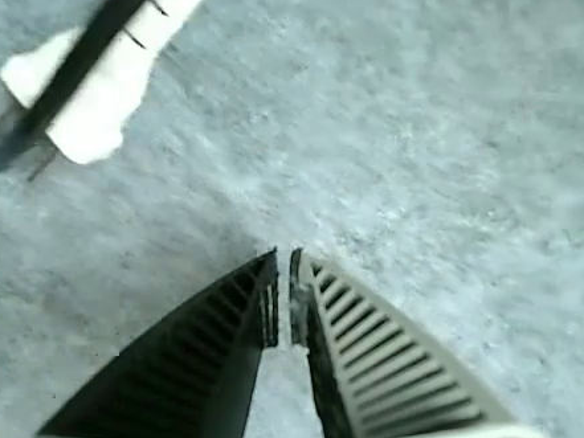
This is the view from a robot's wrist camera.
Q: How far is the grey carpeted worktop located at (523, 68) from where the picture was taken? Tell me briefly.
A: Roughly 0.114 m from the viewpoint.
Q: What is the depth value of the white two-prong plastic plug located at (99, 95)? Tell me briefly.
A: Depth: 0.108 m.
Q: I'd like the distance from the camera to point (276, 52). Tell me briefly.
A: 0.115 m.
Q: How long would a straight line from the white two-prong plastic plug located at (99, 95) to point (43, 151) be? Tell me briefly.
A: Around 0.030 m, point to point.
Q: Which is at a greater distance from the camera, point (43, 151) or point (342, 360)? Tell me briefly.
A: Looks like point (43, 151).
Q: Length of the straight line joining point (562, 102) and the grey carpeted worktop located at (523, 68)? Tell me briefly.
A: approx 0.011 m
